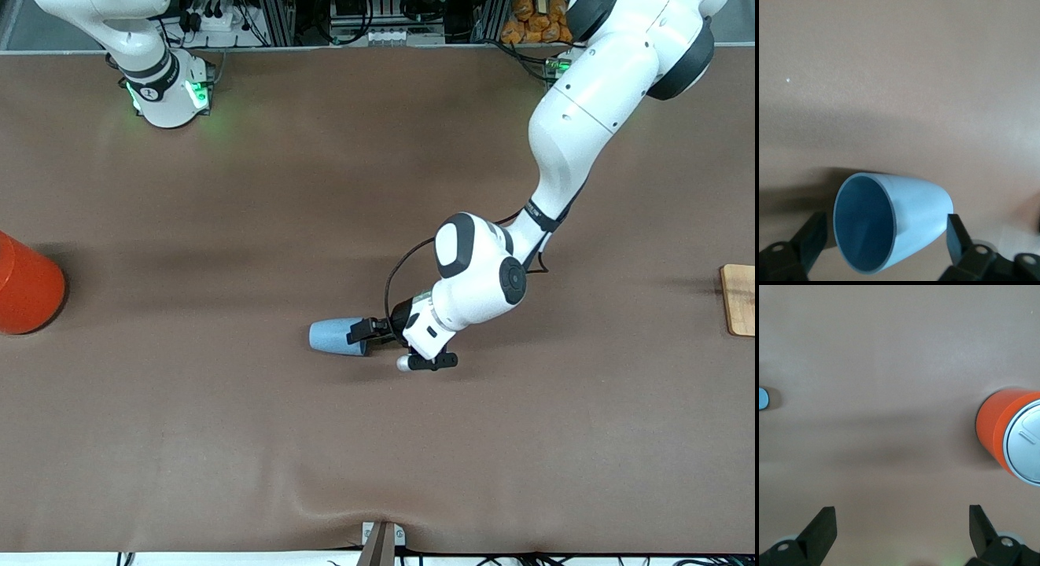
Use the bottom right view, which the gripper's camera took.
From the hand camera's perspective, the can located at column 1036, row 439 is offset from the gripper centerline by 0.7 cm up.
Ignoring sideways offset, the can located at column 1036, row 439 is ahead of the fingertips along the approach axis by 24.2 cm.
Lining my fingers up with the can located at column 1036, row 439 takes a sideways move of 22.7 cm to the right.
